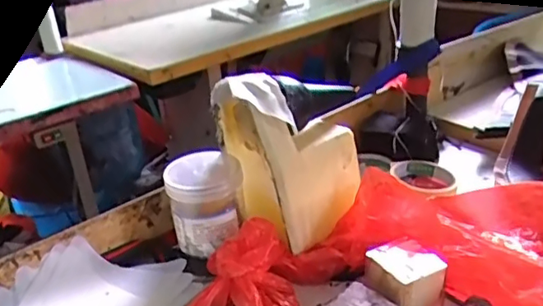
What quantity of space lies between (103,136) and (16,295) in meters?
1.360

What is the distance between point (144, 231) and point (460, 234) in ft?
1.220

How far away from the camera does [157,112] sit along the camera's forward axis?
217.7 centimetres

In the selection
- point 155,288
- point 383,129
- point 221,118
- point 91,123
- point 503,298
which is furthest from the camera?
point 91,123

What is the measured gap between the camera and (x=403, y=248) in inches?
23.30

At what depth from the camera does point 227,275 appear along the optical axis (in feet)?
1.820

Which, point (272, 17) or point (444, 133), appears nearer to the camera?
point (444, 133)

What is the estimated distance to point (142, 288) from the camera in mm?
603

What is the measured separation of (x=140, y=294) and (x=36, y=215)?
171.0cm

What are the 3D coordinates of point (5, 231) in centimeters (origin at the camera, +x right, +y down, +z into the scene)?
(-100.1, 29.6, 211.0)

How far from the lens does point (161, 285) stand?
23.76 inches

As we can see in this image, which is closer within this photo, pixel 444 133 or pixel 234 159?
pixel 234 159

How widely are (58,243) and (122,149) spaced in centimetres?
137.7

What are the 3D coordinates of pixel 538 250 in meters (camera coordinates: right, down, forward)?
(0.289, 0.105, 0.606)

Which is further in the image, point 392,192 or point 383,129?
point 383,129

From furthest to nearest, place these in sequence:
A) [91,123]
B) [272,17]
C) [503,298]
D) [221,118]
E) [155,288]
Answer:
[272,17]
[91,123]
[221,118]
[155,288]
[503,298]

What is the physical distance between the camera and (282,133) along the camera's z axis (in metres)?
0.595

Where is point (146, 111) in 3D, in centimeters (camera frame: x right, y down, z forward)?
(-48.8, -16.3, 219.5)

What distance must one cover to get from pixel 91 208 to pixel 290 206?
4.528ft

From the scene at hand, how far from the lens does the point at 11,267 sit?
0.597m

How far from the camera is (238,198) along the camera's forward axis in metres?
0.700

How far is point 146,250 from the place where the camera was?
2.304ft

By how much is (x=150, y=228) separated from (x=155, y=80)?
33.69 inches
